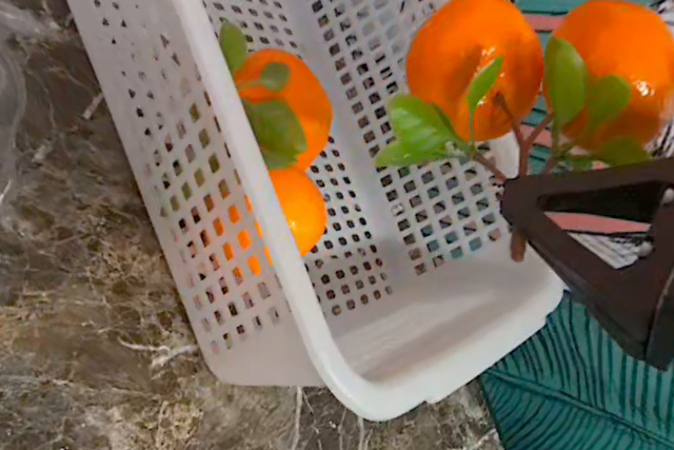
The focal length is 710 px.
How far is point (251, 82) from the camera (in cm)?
35.5
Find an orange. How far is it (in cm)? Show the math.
Pixel: (480, 30)
Edges: (429, 18), (528, 111)
Apparent size = √((528 - 429)² + (111 - 18)²) = 136 px
True size ≈ 5.4 cm
Distance = focal length × true size / apparent size = 710 × 5.4 / 136 = 28.2 cm
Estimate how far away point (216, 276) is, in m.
0.315
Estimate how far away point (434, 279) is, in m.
0.482
